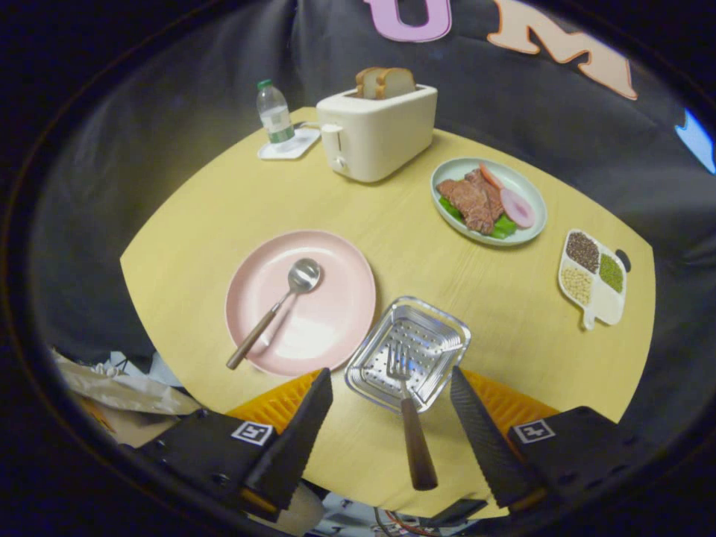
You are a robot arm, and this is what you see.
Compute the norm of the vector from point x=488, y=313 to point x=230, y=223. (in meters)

0.477 m

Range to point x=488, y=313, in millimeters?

282 mm

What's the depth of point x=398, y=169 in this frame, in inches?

16.6 in

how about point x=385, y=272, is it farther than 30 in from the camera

no

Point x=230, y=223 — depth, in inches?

16.7 in

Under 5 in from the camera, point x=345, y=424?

no

